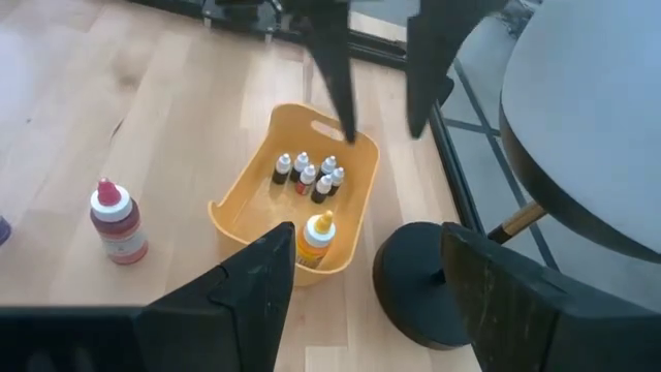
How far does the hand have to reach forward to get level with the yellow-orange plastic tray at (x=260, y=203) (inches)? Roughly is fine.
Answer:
About 11 inches.
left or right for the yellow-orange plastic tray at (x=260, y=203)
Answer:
Left, as far as I can tell.
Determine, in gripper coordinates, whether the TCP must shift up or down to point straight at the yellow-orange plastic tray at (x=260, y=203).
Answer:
Move the gripper down.
